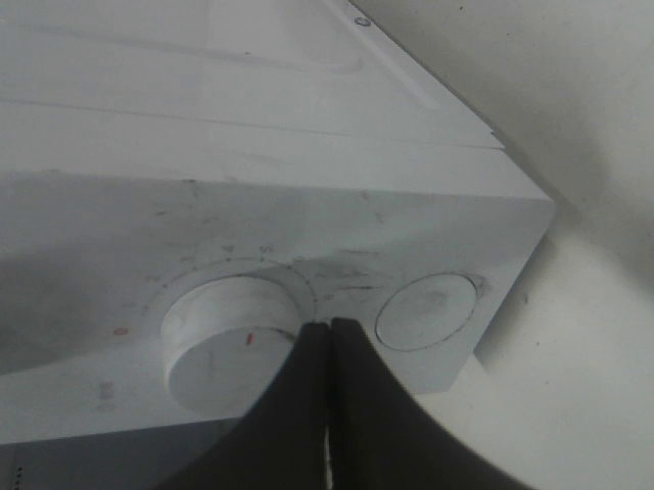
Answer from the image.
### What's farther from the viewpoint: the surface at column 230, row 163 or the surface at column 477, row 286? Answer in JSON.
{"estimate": "surface at column 477, row 286"}

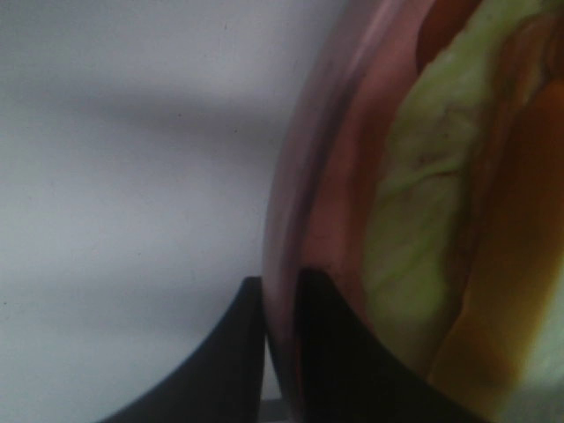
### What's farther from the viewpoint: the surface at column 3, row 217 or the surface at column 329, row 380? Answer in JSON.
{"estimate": "surface at column 3, row 217"}

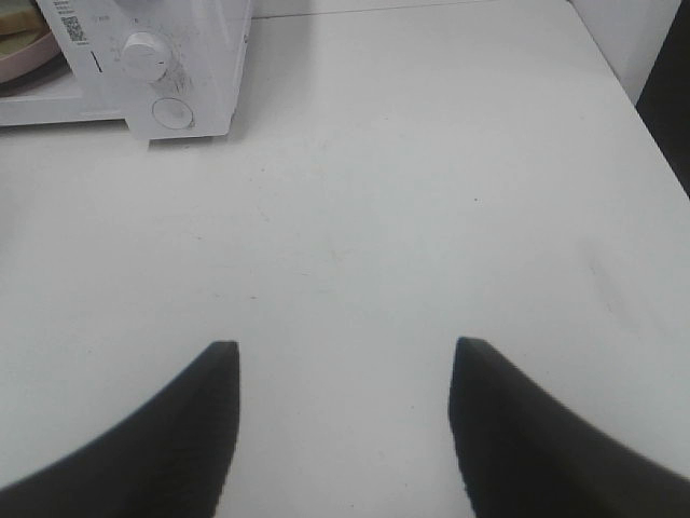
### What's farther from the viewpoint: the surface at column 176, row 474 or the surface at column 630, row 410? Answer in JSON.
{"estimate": "surface at column 630, row 410"}

